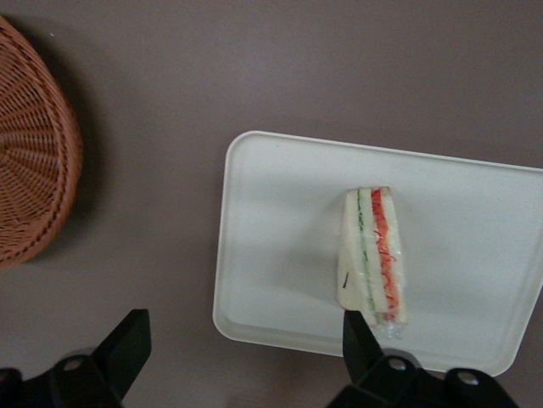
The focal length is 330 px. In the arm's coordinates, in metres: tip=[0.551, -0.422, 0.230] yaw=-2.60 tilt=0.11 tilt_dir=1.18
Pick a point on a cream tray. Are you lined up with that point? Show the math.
Cream tray: at (280, 220)
Going straight down, the gripper lands at: (279, 208)
Gap right in the image ≈ 0.002 m
Gap up in the image ≈ -0.015 m
Image right, in the arm's axes = (cos(yaw), sin(yaw)) = (cos(-2.60), sin(-2.60)) = (-0.857, -0.516)
Image up, in the arm's axes = (-sin(yaw), cos(yaw)) = (0.516, -0.857)
Move = gap right · image right + gap up · image up = 0.002 · (-0.857, -0.516) + (-0.015) · (0.516, -0.857) = (-0.009, 0.012) m
Target = tip + move = (0.551, -0.422) + (-0.009, 0.012) = (0.542, -0.410) m
Distance to move = √((-0.009)² + 0.012²) = 0.015 m
Lined up (within 0.02 m)? 0.015 < 0.02, so yes
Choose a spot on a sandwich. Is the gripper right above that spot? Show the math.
Sandwich: at (373, 256)
Going straight down, the gripper lands at: (279, 208)
Gap right in the image ≈ 0.097 m
Gap up in the image ≈ -0.031 m
Image right, in the arm's axes = (cos(yaw), sin(yaw)) = (cos(-2.60), sin(-2.60)) = (-0.857, -0.516)
Image up, in the arm's axes = (-sin(yaw), cos(yaw)) = (0.516, -0.857)
Move = gap right · image right + gap up · image up = 0.097 · (-0.857, -0.516) + (-0.031) · (0.516, -0.857) = (-0.099, -0.023) m
Target = tip + move = (0.551, -0.422) + (-0.099, -0.023) = (0.452, -0.445) m
Distance to move = √((-0.099)² + (-0.023)²) = 0.102 m
Lined up (within 0.02 m)? 0.102 ≥ 0.02, so no
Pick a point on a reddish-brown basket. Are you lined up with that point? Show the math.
Reddish-brown basket: at (30, 187)
Going straight down, the gripper lands at: (279, 208)
Gap right in the image ≈ -0.294 m
Gap up in the image ≈ 0.025 m
Image right, in the arm's axes = (cos(yaw), sin(yaw)) = (cos(-2.60), sin(-2.60)) = (-0.857, -0.516)
Image up, in the arm's axes = (-sin(yaw), cos(yaw)) = (0.516, -0.857)
Move = gap right · image right + gap up · image up = -0.294 · (-0.857, -0.516) + 0.025 · (0.516, -0.857) = (0.265, 0.130) m
Target = tip + move = (0.551, -0.422) + (0.265, 0.130) = (0.816, -0.292) m
Distance to move = √(0.265² + 0.130²) = 0.295 m
Lined up (within 0.02 m)? 0.295 ≥ 0.02, so no
